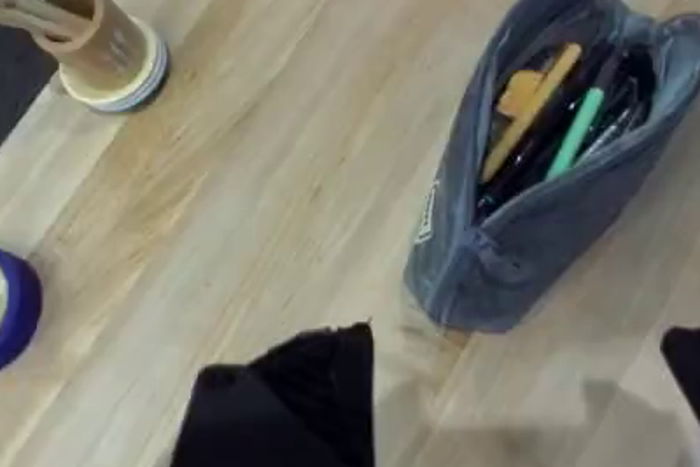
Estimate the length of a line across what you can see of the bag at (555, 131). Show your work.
Physical size ≈ 23.3 cm
Opposite edges: (443, 324), (628, 7)
Size in the image = √((628 - 443)² + (324 - 7)²) = 367 px
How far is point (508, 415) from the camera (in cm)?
39.0
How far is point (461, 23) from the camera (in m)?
0.469
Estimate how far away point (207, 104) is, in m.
0.492
